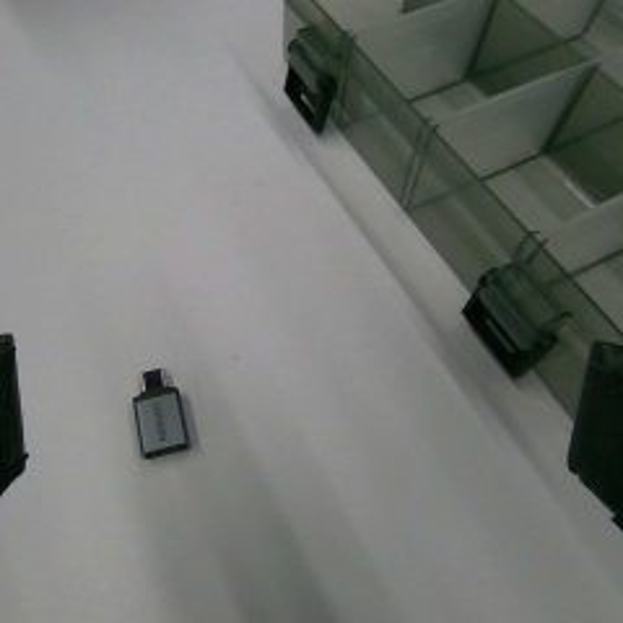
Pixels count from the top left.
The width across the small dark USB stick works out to 0.5 inches.
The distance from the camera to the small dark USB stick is 6.6 inches.
